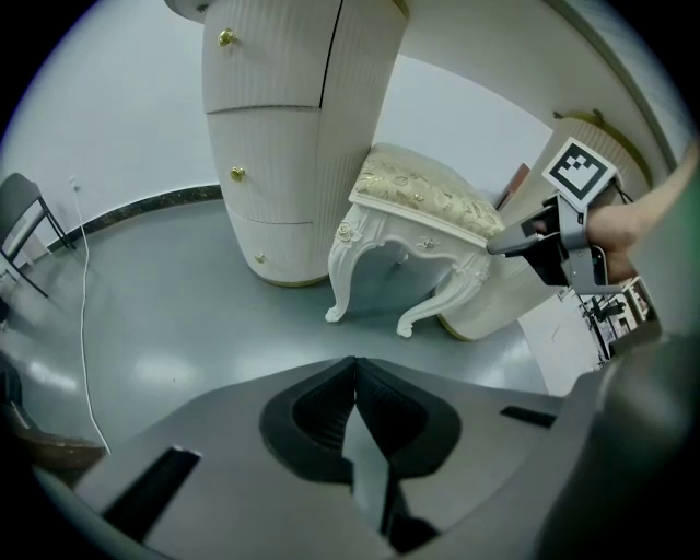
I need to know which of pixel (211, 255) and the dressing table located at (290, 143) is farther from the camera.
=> That would be pixel (211, 255).
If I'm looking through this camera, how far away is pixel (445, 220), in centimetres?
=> About 20.3 centimetres from the camera.
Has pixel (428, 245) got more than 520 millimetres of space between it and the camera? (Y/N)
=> N
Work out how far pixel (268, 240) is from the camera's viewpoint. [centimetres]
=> Roughly 35.6 centimetres from the viewpoint.
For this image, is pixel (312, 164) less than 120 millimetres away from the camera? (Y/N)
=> N
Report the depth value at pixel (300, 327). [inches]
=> 17.8 inches, roughly.
